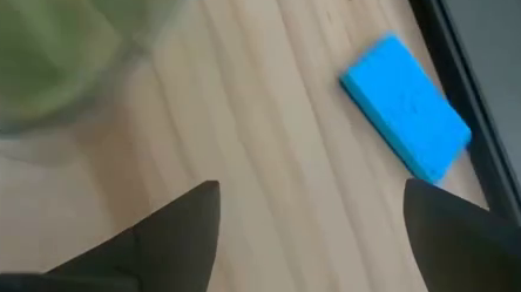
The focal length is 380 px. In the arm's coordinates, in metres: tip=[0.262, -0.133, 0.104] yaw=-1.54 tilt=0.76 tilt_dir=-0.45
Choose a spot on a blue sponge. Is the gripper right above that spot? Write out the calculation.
Blue sponge: at (417, 121)
Going straight down, the gripper lands at: (213, 219)
Gap right in the picture: about 0.143 m
Gap up in the picture: about 0.074 m
Picture right, in the arm's axes = (cos(yaw), sin(yaw)) = (cos(-1.54), sin(-1.54)) = (0.031, -1.000)
Picture up, in the arm's axes = (-sin(yaw), cos(yaw)) = (1.000, 0.031)
Move = gap right * picture right + gap up * picture up = 0.143 * (0.031, -1.000) + 0.074 * (1.000, 0.031) = (0.078, -0.141) m
Goal = tip + move = (0.262, -0.133) + (0.078, -0.141) = (0.340, -0.274) m
Length of the move = sqrt(0.078^2 + (-0.141)^2) = 0.161 m
Lined up (within 0.02 m)? 0.161 >= 0.02, so no
